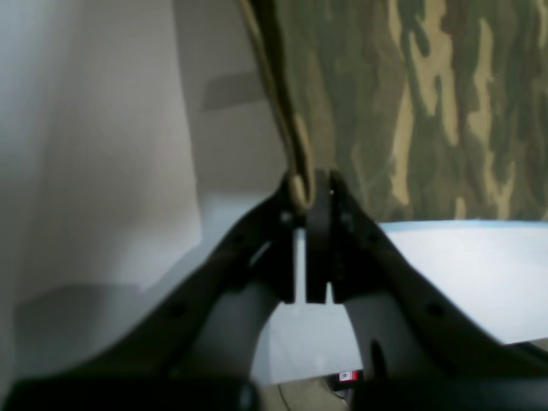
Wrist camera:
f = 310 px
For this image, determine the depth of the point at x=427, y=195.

170 mm

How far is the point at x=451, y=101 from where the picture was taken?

162 mm

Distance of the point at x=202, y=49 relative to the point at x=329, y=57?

60 mm

